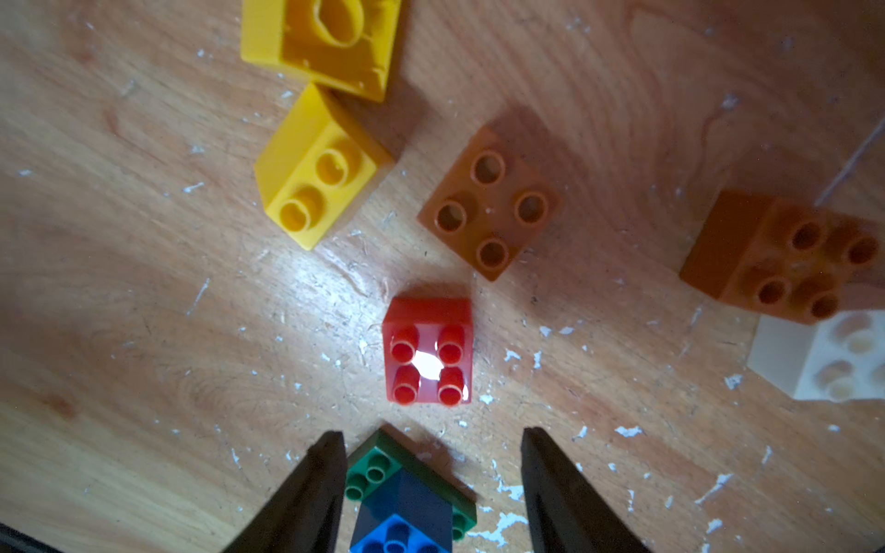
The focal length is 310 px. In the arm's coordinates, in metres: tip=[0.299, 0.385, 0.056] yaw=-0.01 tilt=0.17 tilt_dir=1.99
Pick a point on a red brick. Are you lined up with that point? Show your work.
Red brick: pixel (427, 351)
Going straight down, the gripper lands at: (438, 403)
Offset right in the image: about -0.004 m
Offset up in the image: about 0.018 m
Image right, in the arm's axes = (cos(yaw), sin(yaw)) = (cos(-0.01), sin(-0.01)) = (1.000, -0.010)
Image up, in the arm's axes = (-sin(yaw), cos(yaw)) = (0.010, 1.000)
Move = offset right * image right + offset up * image up = -0.004 * (1.000, -0.010) + 0.018 * (0.010, 1.000) = (-0.004, 0.018) m
Goal = tip + move = (0.299, 0.385) + (-0.004, 0.018) = (0.295, 0.403) m
Distance to move = sqrt((-0.004)^2 + 0.018^2) = 0.018 m
Lined up (within 0.02 m)? 0.018 < 0.02, so yes
